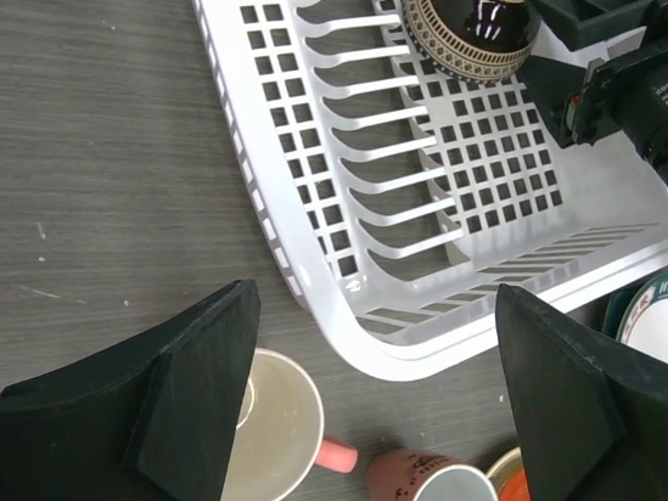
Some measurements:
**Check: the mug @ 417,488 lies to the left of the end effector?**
no

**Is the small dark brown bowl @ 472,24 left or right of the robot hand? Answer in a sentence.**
In this image, the small dark brown bowl @ 472,24 sits on the gripper's right.

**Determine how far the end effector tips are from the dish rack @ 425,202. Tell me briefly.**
Distance from the fingertips to the dish rack @ 425,202: 28.7 centimetres.

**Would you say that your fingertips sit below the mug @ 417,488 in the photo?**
No.

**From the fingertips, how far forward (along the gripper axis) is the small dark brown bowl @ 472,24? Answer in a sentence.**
The gripper's remaining advance to be level with the small dark brown bowl @ 472,24 is 27.6 centimetres.

